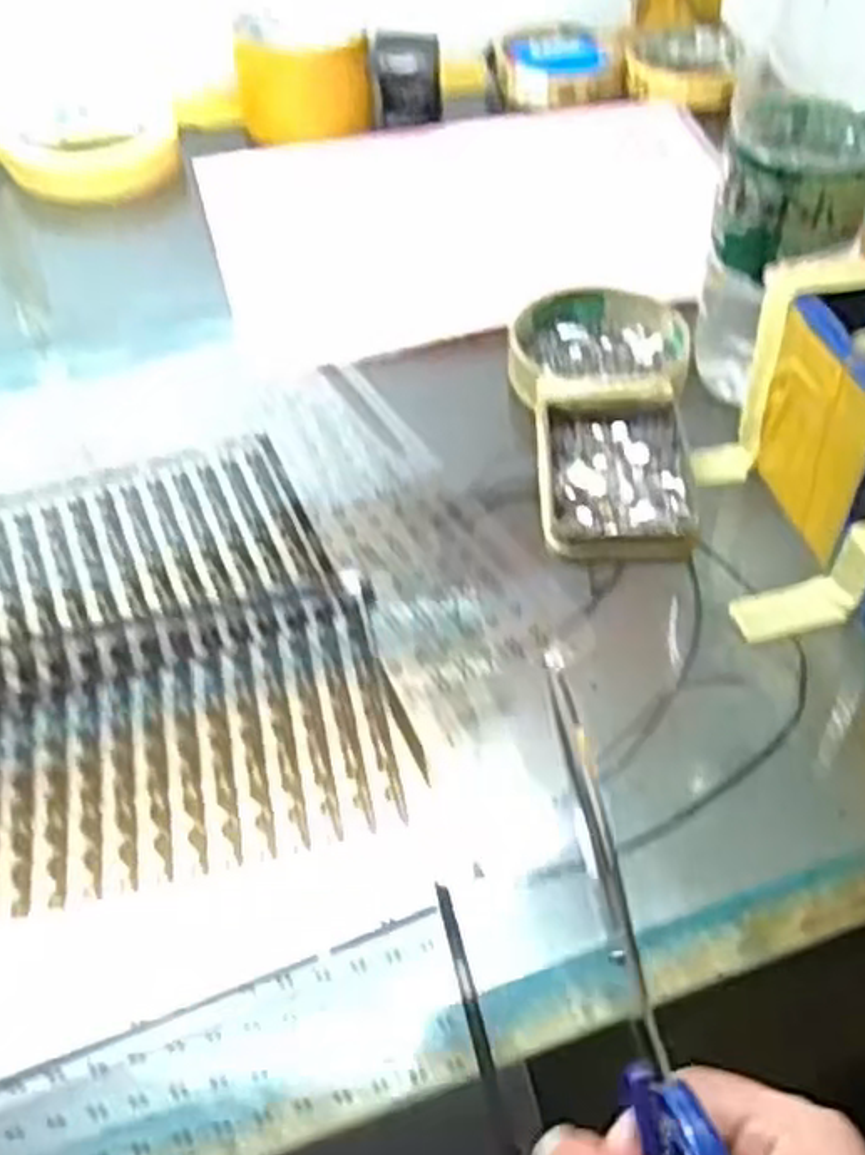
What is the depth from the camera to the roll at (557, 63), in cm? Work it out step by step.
Opposite edges: (491, 76), (622, 57)
Real span parallel to the image plane ≈ 8.5 cm
Apparent span = √((622 − 491)² + (76 − 57)²) = 132 px
Focal length ≈ 1080 px
Depth = focal length × real span ÷ apparent span = 1080 × 8.5 ÷ 132 = 69.5 cm
